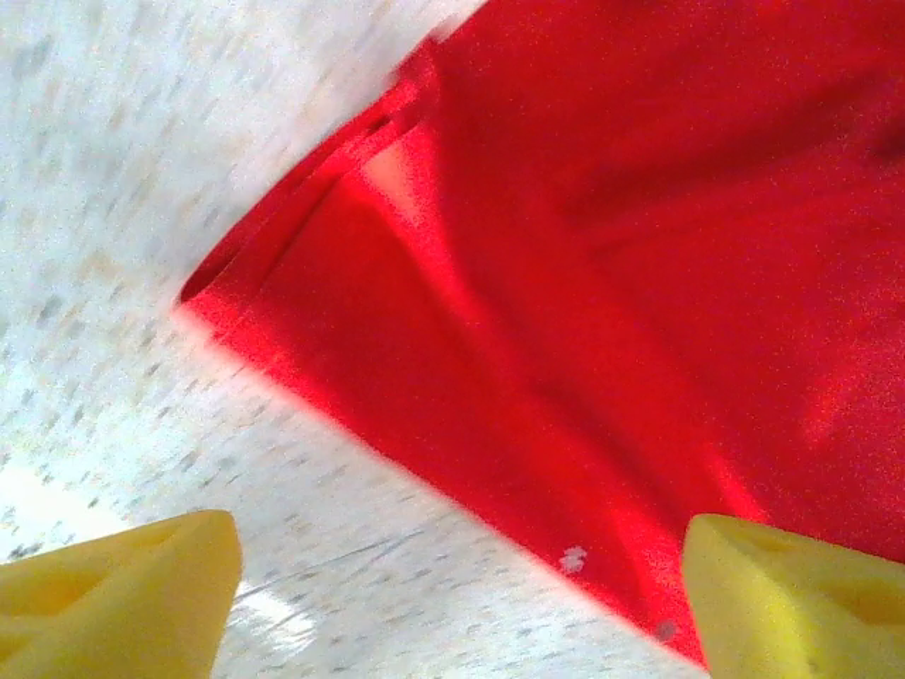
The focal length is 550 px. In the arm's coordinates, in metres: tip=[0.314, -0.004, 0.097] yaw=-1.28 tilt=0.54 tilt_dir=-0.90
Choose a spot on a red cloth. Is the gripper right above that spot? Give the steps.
Red cloth: pixel (588, 275)
Spot straight below the gripper: (326, 387)
Offset right in the picture ≈ 0.096 m
Offset up in the picture ≈ 0.027 m
Picture right, in the arm's axes = (cos(yaw), sin(yaw)) = (cos(-1.28), sin(-1.28)) = (0.287, -0.958)
Picture up, in the arm's axes = (-sin(yaw), cos(yaw)) = (0.958, 0.287)
Move = offset right × picture right + offset up × picture up = 0.096 × (0.287, -0.958) + 0.027 × (0.958, 0.287) = (0.053, -0.084) m
Target = tip + move = (0.314, -0.004) + (0.053, -0.084) = (0.367, -0.088) m
Length of the move = √(0.053² + (-0.084)²) = 0.099 m
Lined up (within 0.02 m)? 0.099 ≥ 0.02, so no
